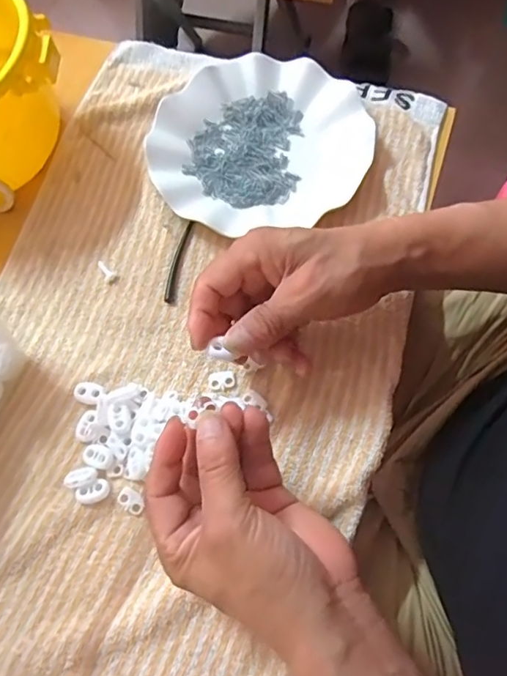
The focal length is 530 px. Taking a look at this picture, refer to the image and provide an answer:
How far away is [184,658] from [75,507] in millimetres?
117

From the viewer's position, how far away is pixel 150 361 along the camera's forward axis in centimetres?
39.6

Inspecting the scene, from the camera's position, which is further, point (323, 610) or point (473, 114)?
point (473, 114)

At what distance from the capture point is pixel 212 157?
45.8 cm

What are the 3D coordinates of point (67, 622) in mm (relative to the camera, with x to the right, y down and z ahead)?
(-115, 176, 329)

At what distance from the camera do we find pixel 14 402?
1.296 feet

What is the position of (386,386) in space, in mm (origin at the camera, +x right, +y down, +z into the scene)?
(93, 34, 374)

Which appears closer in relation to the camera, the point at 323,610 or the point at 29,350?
the point at 323,610

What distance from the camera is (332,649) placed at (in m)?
0.244

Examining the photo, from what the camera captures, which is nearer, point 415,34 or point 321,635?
point 321,635

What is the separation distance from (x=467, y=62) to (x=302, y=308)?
113.9cm

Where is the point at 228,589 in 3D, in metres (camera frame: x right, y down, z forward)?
(-0.012, 0.120, 0.254)

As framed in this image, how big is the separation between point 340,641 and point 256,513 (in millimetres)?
69

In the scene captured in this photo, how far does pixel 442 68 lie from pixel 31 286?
1.129 meters

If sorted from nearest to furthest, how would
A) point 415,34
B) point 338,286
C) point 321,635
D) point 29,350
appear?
point 321,635
point 338,286
point 29,350
point 415,34

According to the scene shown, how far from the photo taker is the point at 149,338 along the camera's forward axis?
40.3cm

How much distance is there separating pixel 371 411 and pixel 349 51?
3.653 feet

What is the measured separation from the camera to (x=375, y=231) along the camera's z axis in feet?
1.070

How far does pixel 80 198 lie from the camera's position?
0.463 meters

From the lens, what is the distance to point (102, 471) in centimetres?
36.0

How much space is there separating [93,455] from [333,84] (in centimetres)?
36.6

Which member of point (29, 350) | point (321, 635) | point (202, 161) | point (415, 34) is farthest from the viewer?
point (415, 34)

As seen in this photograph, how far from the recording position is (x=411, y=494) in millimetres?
409
